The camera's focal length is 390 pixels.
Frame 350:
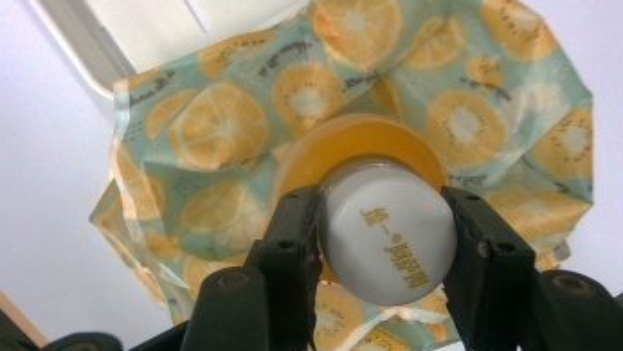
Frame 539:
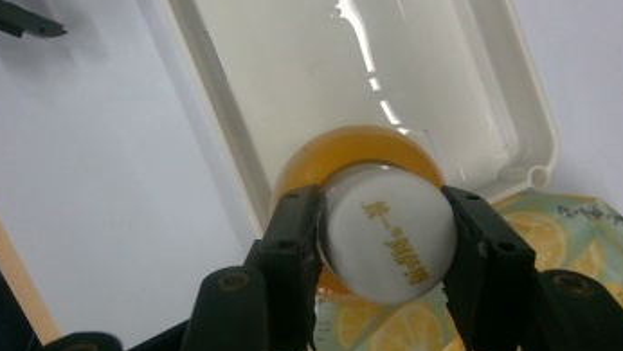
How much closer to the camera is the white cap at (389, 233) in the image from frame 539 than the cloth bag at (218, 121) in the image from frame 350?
9.6 cm.
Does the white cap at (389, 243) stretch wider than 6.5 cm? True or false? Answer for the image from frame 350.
False.
